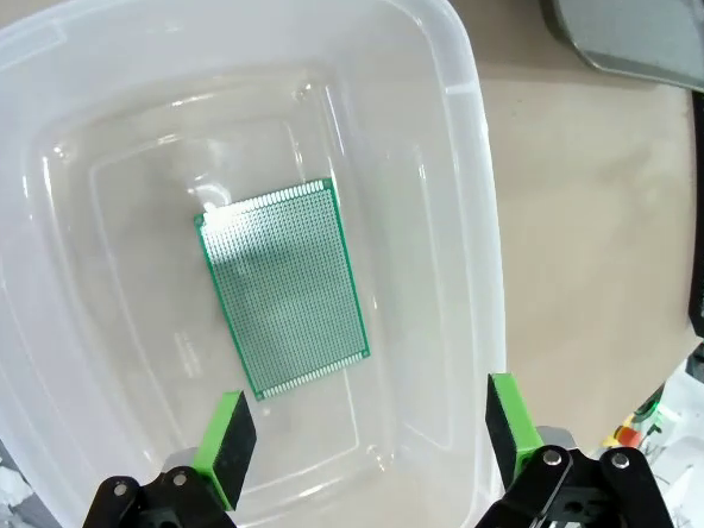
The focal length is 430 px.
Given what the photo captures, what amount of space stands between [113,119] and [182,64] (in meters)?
0.05

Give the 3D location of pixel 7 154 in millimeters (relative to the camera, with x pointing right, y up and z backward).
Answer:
(-182, 59, -171)

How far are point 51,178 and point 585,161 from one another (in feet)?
1.31

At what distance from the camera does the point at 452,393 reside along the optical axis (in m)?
0.24

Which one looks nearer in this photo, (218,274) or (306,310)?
(218,274)

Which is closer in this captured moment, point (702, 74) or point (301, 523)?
point (301, 523)

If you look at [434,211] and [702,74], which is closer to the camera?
[434,211]

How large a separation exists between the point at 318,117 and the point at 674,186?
45.5 centimetres

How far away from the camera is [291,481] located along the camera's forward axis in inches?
11.31

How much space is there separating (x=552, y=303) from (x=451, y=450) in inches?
6.95

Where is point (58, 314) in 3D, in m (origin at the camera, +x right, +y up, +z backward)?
(-0.164, -0.028, -0.201)

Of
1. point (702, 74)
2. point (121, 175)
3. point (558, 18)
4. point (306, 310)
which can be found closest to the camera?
point (121, 175)

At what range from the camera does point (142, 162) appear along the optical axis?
0.20 meters

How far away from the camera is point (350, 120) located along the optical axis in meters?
0.25

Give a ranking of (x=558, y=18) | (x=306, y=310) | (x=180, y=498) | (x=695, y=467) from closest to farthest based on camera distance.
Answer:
(x=180, y=498) → (x=306, y=310) → (x=558, y=18) → (x=695, y=467)

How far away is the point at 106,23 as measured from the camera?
0.376 ft

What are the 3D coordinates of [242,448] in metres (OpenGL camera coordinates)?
(-0.035, -0.059, -0.126)

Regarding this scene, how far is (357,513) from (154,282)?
250 millimetres

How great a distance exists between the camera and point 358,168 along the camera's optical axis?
255mm

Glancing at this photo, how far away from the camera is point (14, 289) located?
18.8 cm

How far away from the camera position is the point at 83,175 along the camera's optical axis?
0.19m

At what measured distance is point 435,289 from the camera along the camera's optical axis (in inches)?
8.82

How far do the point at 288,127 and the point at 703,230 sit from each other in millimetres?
574
